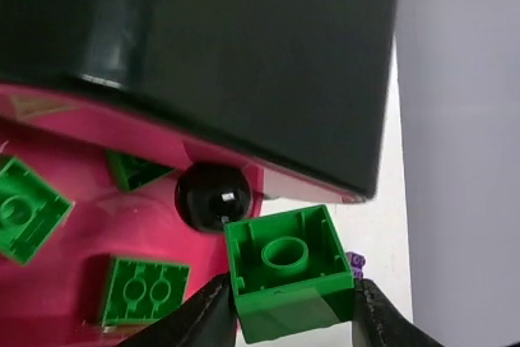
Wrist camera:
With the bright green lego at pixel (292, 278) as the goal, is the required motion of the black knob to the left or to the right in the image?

right

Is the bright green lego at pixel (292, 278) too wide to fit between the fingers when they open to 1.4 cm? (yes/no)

Yes

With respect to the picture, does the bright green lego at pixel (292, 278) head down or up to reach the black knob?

up

